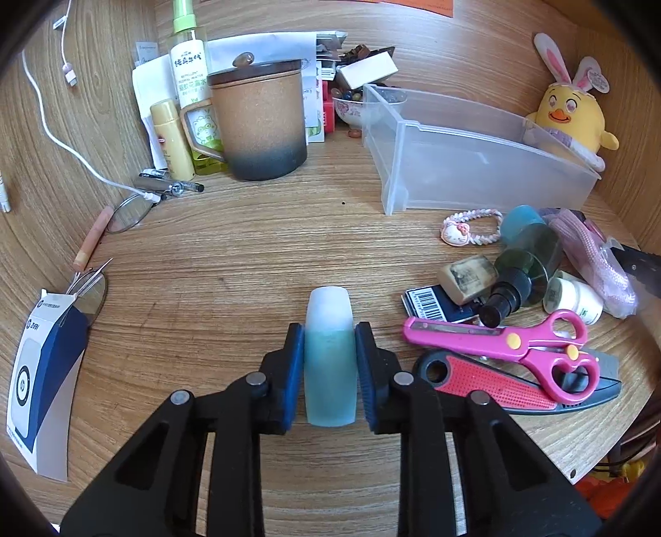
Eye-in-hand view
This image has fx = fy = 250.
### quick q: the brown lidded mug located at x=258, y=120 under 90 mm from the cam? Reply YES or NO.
NO

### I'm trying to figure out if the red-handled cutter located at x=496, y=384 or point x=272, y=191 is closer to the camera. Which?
the red-handled cutter located at x=496, y=384

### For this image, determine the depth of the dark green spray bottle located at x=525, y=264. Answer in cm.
11.5 cm

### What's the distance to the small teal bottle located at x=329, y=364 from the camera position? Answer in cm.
9.9 cm

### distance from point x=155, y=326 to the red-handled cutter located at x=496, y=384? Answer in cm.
19.7 cm

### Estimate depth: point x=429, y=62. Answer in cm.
28.7 cm

